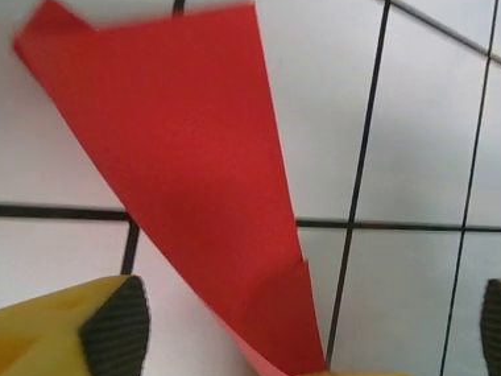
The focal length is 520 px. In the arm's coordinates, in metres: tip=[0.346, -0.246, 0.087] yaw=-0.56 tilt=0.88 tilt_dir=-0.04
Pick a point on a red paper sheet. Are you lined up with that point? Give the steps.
Red paper sheet: pixel (165, 98)
Going straight down, the gripper lands at: (111, 215)
Gap right in the picture: about 0.018 m
Gap up in the picture: about 0.034 m
Picture right, in the arm's axes = (cos(yaw), sin(yaw)) = (cos(-0.56), sin(-0.56)) = (0.847, -0.531)
Picture up, in the arm's axes = (-sin(yaw), cos(yaw)) = (0.531, 0.847)
Move = gap right * picture right + gap up * picture up = 0.018 * (0.847, -0.531) + 0.034 * (0.531, 0.847) = (0.033, 0.019) m
Target = tip + move = (0.346, -0.246) + (0.033, 0.019) = (0.379, -0.227) m
Distance to move = sqrt(0.033^2 + 0.019^2) = 0.038 m
Lined up (within 0.02 m)? 0.038 >= 0.02, so no
